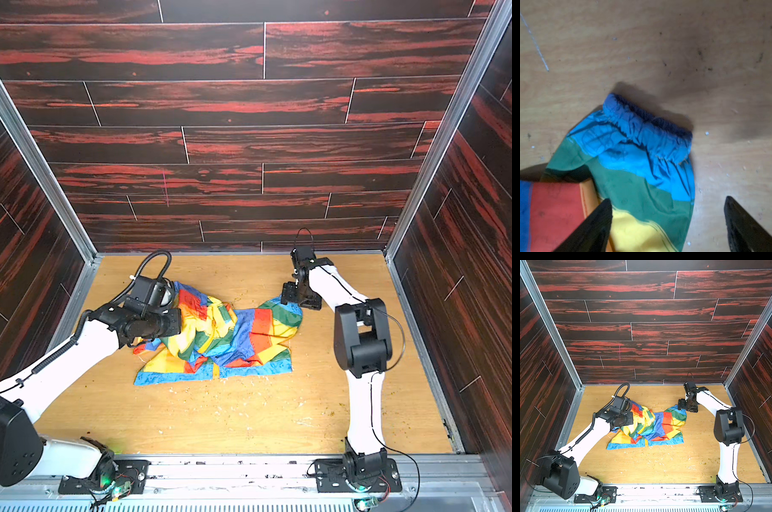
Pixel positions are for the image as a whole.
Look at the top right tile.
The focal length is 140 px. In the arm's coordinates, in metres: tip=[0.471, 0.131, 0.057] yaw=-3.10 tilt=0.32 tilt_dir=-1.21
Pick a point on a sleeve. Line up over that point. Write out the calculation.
Sleeve: at (642, 188)
Going straight down, the gripper lands at: (667, 179)
Error right in the picture: about -0.025 m
Error up in the picture: about -0.013 m
Picture right, in the arm's axes = (cos(yaw), sin(yaw)) = (cos(-3.10), sin(-3.10)) = (-0.999, -0.042)
Picture up, in the arm's axes = (-sin(yaw), cos(yaw)) = (0.042, -0.999)
Move = error right * picture right + error up * picture up = -0.025 * (-0.999, -0.042) + (-0.013) * (0.042, -0.999) = (0.024, 0.014) m
Goal = tip + move = (0.471, 0.131) + (0.024, 0.014) = (0.495, 0.145) m
Distance to move = sqrt(0.024^2 + 0.014^2) = 0.028 m
Lined up before the move (within 0.02 m)? 0.028 >= 0.02, so no
